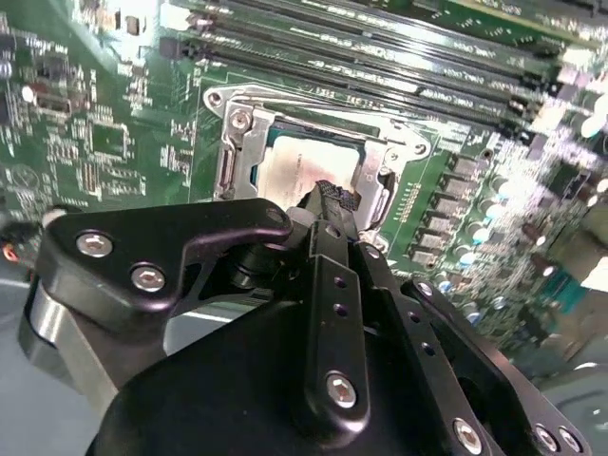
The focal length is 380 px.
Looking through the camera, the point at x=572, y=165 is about 17.4 cm away.
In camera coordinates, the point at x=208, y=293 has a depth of 10.1 cm.
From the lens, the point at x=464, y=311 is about 22.0 cm away.
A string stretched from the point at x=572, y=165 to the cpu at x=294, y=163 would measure 13.0 cm.
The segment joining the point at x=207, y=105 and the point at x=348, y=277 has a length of 10.6 cm.
